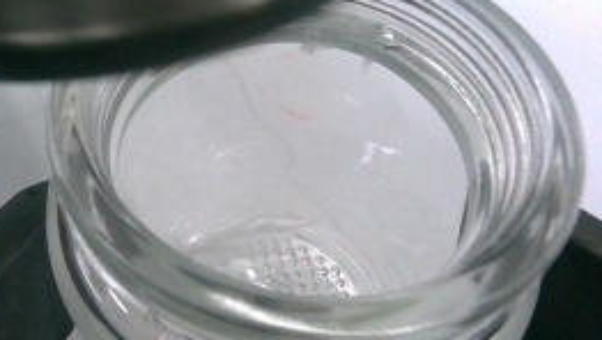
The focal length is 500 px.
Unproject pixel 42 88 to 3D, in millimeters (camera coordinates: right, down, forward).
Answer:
(-141, -45, 257)

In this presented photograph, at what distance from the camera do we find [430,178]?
220mm

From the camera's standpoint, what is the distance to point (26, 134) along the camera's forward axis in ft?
0.771

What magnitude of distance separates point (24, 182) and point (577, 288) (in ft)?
0.715

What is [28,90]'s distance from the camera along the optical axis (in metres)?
0.255

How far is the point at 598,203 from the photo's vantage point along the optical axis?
229 mm

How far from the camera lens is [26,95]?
253 mm

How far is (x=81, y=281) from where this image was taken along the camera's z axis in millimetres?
75

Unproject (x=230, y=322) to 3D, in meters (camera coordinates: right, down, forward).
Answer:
(-0.010, 0.022, 0.071)

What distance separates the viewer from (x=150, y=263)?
0.074 metres

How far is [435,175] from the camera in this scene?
221 mm

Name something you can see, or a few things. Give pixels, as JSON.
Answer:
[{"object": "empty clear glass jar", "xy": [322, 244]}]
